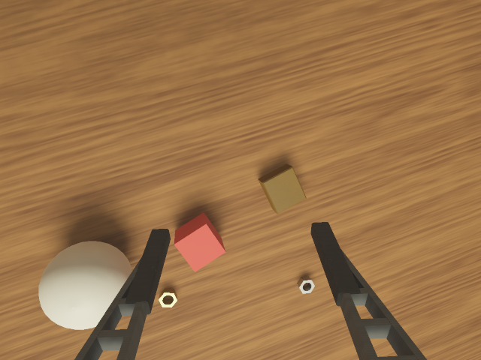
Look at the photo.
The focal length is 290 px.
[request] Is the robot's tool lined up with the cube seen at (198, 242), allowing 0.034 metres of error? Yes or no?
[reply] no
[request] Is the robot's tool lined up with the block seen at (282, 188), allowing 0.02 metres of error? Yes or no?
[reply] no
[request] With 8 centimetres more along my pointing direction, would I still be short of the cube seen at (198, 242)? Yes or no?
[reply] no
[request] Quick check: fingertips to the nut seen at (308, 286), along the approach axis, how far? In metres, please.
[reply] ~0.08 metres
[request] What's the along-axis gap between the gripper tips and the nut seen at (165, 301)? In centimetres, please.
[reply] ~6 centimetres
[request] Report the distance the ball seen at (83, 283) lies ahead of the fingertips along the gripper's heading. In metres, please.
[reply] ~0.02 metres
